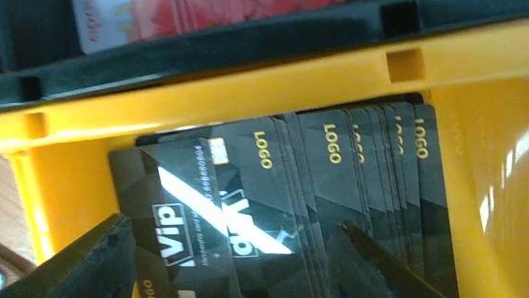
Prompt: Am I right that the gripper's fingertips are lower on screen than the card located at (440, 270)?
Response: No.

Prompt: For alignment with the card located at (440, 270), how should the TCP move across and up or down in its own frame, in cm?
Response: You'd move 8.1 centimetres to the right and 4.9 centimetres down.

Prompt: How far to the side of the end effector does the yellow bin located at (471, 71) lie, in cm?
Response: Around 4.6 centimetres to the right.

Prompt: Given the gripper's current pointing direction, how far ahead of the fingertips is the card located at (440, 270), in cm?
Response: The card located at (440, 270) is 2.8 centimetres ahead.

